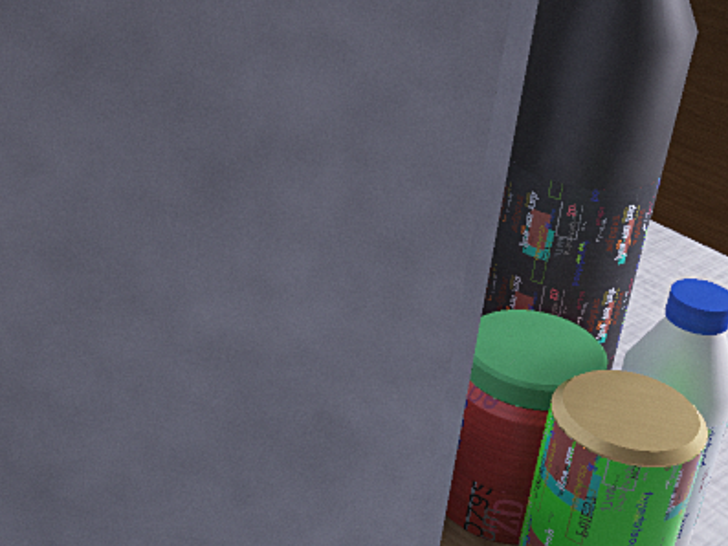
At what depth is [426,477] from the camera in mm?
413

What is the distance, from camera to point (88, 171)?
35.9cm

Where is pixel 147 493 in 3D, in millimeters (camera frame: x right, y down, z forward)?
(-78, 80, 420)

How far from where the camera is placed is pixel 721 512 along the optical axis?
641 mm

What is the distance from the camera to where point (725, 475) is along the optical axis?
670 mm

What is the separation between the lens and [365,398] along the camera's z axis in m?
0.397

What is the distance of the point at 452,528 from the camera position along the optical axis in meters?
0.605

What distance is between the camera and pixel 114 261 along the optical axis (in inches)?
14.71

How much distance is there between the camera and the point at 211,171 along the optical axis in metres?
0.357

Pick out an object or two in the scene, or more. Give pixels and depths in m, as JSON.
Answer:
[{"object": "can", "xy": [604, 513], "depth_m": 0.490}, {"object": "bottle", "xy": [596, 112], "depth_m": 0.594}]

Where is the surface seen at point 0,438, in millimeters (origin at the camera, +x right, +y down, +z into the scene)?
(-128, 59, 410)
